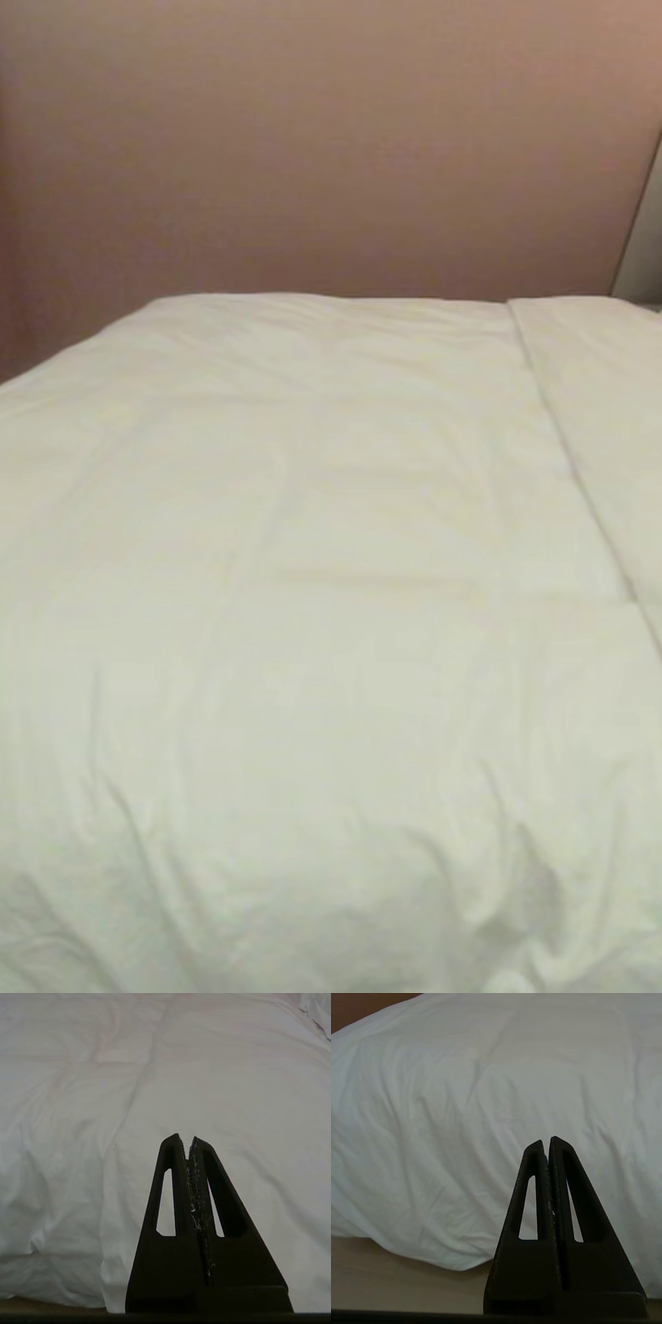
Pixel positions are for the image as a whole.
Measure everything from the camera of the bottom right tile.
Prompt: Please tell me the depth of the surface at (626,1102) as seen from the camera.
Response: 496mm.

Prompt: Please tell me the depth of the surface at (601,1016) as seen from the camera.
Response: 796mm.

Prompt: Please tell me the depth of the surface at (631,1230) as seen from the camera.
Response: 497mm.

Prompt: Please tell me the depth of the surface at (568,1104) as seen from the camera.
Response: 511mm.

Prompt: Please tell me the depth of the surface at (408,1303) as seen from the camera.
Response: 839mm.

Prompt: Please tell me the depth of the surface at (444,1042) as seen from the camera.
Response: 663mm.

